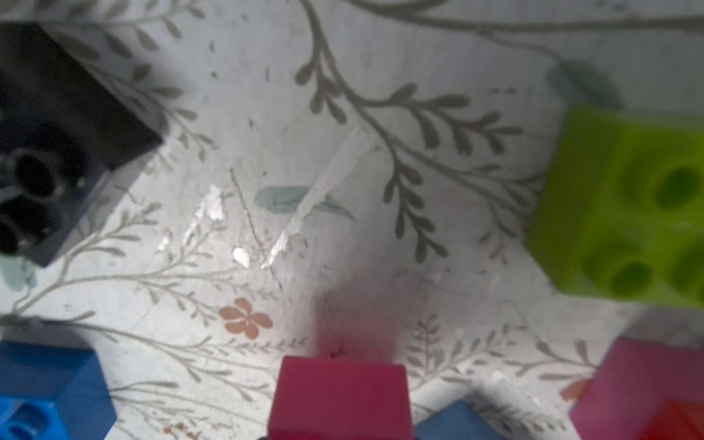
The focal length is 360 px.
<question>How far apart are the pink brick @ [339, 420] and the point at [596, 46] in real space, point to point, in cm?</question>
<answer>Roughly 8.7 cm</answer>
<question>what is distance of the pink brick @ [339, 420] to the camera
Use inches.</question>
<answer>Roughly 3.0 in</answer>
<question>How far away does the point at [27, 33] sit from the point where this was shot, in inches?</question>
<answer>Roughly 2.8 in</answer>
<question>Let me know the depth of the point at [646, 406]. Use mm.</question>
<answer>Roughly 88 mm</answer>
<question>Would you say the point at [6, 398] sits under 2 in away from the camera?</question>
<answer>Nope</answer>
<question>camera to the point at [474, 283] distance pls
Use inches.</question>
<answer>Roughly 3.7 in</answer>
